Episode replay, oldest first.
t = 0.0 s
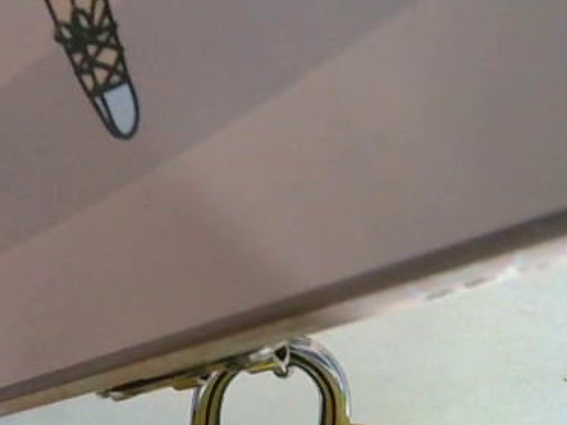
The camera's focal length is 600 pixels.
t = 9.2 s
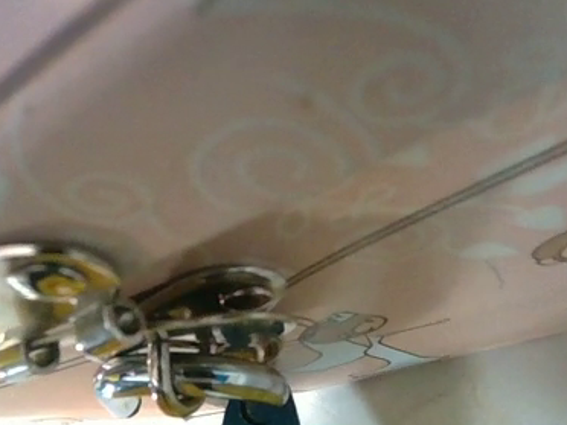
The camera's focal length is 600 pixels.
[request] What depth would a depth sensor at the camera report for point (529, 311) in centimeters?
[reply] 8.0
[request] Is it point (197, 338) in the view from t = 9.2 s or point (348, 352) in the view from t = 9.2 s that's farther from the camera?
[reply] point (348, 352) in the view from t = 9.2 s
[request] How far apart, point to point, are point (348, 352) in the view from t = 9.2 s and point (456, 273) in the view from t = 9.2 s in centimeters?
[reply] 2.9
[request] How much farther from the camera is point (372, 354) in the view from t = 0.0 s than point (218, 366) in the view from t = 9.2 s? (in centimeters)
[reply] 6.7
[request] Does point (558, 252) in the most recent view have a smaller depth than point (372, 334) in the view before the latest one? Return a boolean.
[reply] true
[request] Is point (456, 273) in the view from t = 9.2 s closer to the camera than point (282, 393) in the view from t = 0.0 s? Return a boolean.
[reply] true
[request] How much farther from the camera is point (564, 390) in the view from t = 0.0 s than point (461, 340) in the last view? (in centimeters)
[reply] 2.8
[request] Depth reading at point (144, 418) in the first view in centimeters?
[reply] 16.7
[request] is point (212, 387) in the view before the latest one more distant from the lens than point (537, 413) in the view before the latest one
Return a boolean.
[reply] false
